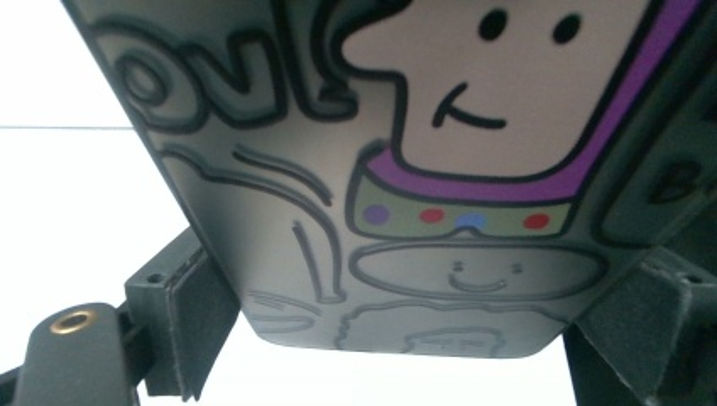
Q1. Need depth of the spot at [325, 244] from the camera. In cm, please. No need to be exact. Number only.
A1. 6

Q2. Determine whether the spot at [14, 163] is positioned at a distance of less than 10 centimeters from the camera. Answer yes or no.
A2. no

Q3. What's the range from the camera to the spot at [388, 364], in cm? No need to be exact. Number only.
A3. 15

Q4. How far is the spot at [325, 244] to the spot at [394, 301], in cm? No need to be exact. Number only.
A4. 2

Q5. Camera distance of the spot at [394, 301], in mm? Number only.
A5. 74

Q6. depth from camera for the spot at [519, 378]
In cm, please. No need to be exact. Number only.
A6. 14

